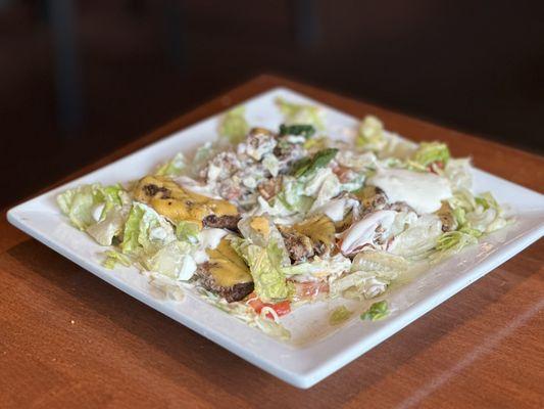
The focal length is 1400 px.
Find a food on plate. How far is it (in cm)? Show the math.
Pixel: (290, 216)
Edge pixels: (76, 225), (498, 207)
Apparent span = sqrt((498 - 76)**2 + (225 - 207)**2) = 422 px
Physical span ~ 24.6 cm
Distance = focal length * physical span / apparent span = 1400 * 24.6 / 422 = 81.6 cm
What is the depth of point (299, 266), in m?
0.772
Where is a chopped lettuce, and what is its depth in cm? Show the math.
Pixel: (264, 258)
Edge pixels: (251, 217), (278, 300)
Apparent span = sqrt((278 - 251)**2 + (300 - 217)**2) = 87 px
Physical span ~ 4.8 cm
Distance = focal length * physical span / apparent span = 1400 * 4.8 / 87 = 77.2 cm
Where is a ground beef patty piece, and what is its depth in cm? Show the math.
Pixel: (219, 289)
Edge pixels: (196, 273), (246, 296)
Apparent span = sqrt((246 - 196)**2 + (296 - 273)**2) = 55 px
Physical span ~ 3.0 cm
Distance = focal length * physical span / apparent span = 1400 * 3.0 / 55 = 76.4 cm
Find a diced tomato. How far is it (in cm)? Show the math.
Pixel: (275, 307)
Edge pixels: (248, 302), (290, 310)
Apparent span = sqrt((290 - 248)**2 + (310 - 302)**2) = 43 px
Physical span ~ 2.3 cm
Distance = focal length * physical span / apparent span = 1400 * 2.3 / 43 = 74.9 cm
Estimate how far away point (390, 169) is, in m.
0.864
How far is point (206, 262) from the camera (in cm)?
77.8
